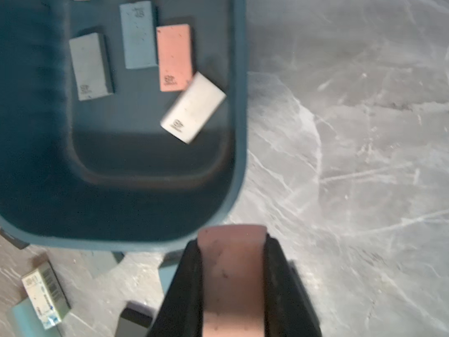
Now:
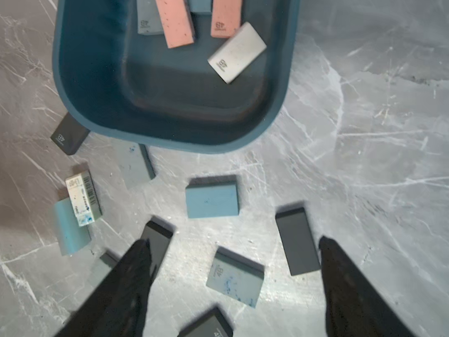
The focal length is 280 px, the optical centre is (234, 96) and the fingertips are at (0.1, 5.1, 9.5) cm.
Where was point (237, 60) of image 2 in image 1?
[194, 116]
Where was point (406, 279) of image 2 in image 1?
[419, 331]
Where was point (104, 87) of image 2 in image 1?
[45, 170]
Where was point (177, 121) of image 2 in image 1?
[138, 194]
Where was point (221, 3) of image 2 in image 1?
[167, 54]
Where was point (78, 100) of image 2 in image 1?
[8, 202]
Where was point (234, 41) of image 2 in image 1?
[187, 95]
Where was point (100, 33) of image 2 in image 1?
[31, 110]
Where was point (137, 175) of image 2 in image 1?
[101, 262]
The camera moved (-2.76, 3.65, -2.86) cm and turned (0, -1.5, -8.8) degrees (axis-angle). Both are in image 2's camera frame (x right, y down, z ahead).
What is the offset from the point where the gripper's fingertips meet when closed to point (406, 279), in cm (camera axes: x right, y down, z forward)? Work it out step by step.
Same point in image 1: (419, 331)
Lens distortion: small
With the camera's turn undone = (419, 331) rotated by (0, 1.5, 8.8) degrees = (391, 361)
Parallax in y = 361 − 279 = 82 px
Pixels from centre = 361 − 96 = 265 px
Depth = (focal length × move down − pixels from centre × move ahead) / parallax = (280 × 3.65 − 265 × (-2.86)) / 82 = (1022 − (-757.9)) / 82 = 1779.9 / 82 = 21.7 cm
Right of the camera ≈ 13.4 cm
Down from the camera ≈ 13.3 cm
Offset = (right, down, depth) − fingertips = (13.4, 13.3, 21.7) − (0.1, 5.1, 9.5) = (13.3, 8.2, 12.2) cm
Would closing now pinch that exact spot? no
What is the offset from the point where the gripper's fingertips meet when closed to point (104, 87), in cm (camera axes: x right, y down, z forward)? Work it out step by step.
Same point in image 1: (45, 170)
Lens distortion: small
With the camera's turn undone = (45, 170) rotated by (0, 1.5, 8.8) degrees = (47, 140)
Parallax in x = 47 − 104 = -57 px
Pixels from centre = 47 − 234 = -187 px
Depth = (focal length × move right − pixels from centre × move ahead) / parallax = (280 × (-2.76) − (-187) × (-2.86)) / (-57) = (-772.8 − 534.82) / (-57) = -1307.62 / (-57) = 22.9 cm
Right of the camera = (x − centre x) × depth / focal length = (104 − 234) × 22.9 / 280 = -10.6 cm
Down from the camera = (y − centre y) × depth / focal length = (87 − 96) × 22.9 / 280 = -0.7 cm
Offset = (right, down, depth) − fingertips = (-10.6, -0.7, 22.9) − (0.1, 5.1, 9.5) = (-10.7, -5.8, 13.4) cm
Would closing now pinch that exact spot? no
